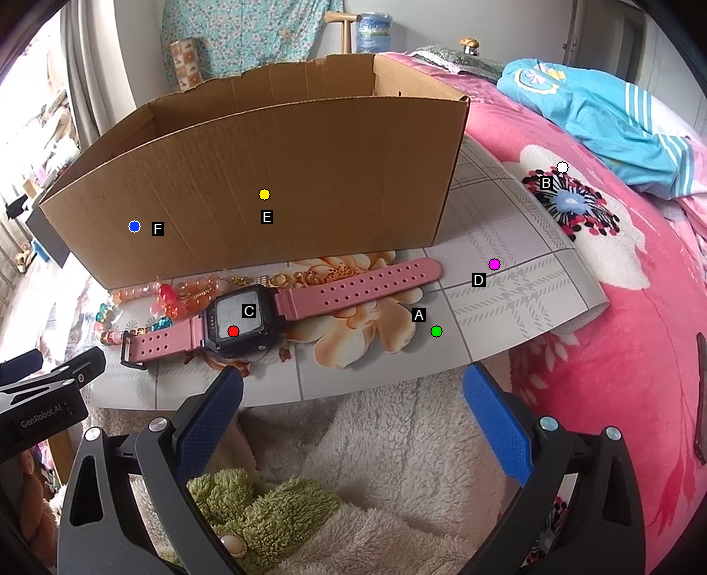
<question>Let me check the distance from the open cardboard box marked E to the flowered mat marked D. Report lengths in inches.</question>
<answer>5.7 inches</answer>
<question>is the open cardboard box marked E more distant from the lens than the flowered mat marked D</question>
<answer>No</answer>
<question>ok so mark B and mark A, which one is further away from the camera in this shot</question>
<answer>Mark B</answer>
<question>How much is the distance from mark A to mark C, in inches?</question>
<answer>4.1 inches</answer>
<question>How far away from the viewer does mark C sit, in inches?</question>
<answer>5.1 inches</answer>
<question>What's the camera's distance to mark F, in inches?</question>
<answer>4.9 inches</answer>
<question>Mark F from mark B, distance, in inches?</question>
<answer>15.5 inches</answer>
